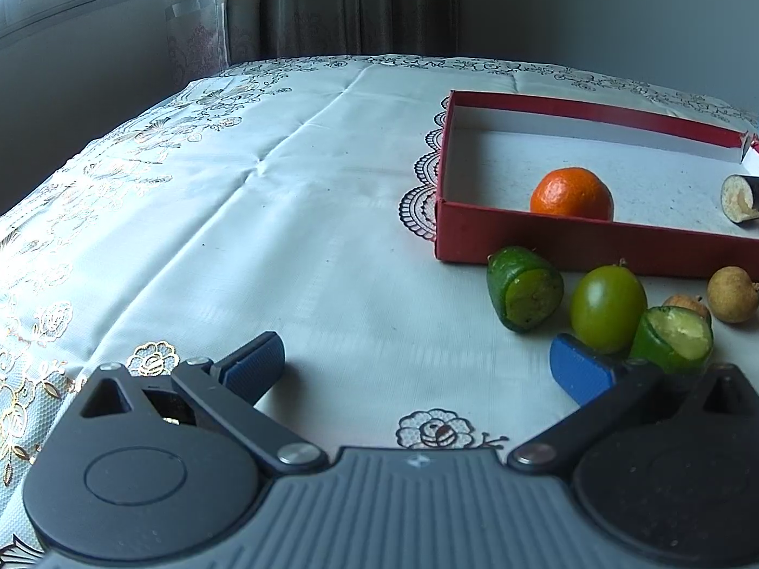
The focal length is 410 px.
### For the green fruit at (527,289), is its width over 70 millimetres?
no

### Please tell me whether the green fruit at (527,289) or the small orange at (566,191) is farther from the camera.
the small orange

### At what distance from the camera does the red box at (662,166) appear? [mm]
around 300 millimetres

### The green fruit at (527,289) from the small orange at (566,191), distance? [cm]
around 6.0 centimetres

